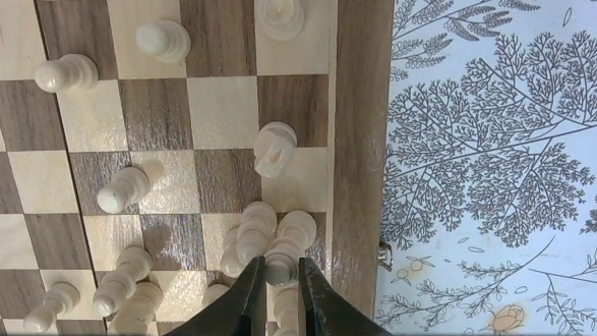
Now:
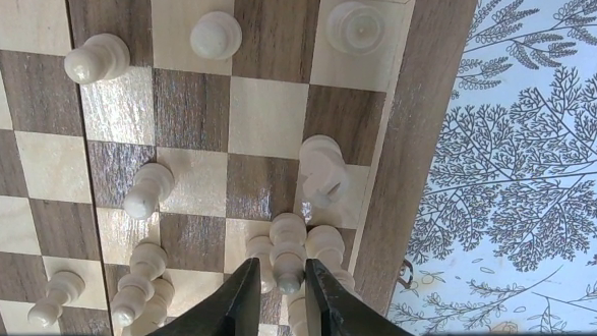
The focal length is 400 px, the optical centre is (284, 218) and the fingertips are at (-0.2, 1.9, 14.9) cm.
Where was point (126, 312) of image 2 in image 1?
[106, 302]
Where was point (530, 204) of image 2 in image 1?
[504, 174]
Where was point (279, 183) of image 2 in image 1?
[244, 174]
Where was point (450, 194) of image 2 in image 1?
[420, 174]
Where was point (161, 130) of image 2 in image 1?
[132, 136]
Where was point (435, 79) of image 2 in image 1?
[372, 56]
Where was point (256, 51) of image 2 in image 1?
[205, 52]
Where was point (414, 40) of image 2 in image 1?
[344, 22]
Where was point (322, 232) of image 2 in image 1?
[293, 218]
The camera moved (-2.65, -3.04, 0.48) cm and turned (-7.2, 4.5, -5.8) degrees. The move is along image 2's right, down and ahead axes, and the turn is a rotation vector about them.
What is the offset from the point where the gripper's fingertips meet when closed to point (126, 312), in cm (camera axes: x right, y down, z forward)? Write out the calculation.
Same point in image 1: (106, 302)
Lens distortion: small
Corrected for the turn = (106, 302) rotated by (7.2, -4.5, 5.8) degrees = (65, 233)
Parallax in y = 233 - 312 = -79 px
Pixels from centre = 233 - 218 = 15 px
Depth = (focal length · move down - pixels from centre · move ahead) / parallax = (400 · (-3.04) - 15 · 0.48) / (-79) = (-1216 - 7.2) / (-79) = -1223.2 / (-79) = 15.5 cm
Right of the camera = (x - centre x) · depth / focal length = (126 - 284) · 15.5 / 400 = -6.1 cm
Down from the camera = (y - centre y) · depth / focal length = (312 - 218) · 15.5 / 400 = 3.6 cm
Offset = (right, down, depth) - fingertips = (-6.1, 3.6, 15.5) - (-0.2, 1.9, 14.9) = (-5.9, 1.7, 0.6) cm
Between the fingers? no
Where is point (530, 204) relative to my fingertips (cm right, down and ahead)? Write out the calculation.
Same point in image 1: (504, 174)
Lens distortion: small
Corrected for the turn = (504, 174) rotated by (7.2, -4.5, 5.8) degrees = (474, 146)
Parallax in y = 146 - 204 = -58 px
Pixels from centre = 146 - 218 = -72 px
Depth = (focal length · move down - pixels from centre · move ahead) / parallax = (400 · (-3.04) - (-72) · 0.48) / (-58) = (-1216 - (-34.56)) / (-58) = -1181.44 / (-58) = 20.4 cm
Right of the camera ≈ 12.7 cm
Down from the camera ≈ -0.7 cm
Offset = (right, down, depth) - fingertips = (12.7, -0.7, 20.4) - (-0.2, 1.9, 14.9) = (12.9, -2.6, 5.5) cm
Between the fingers? no
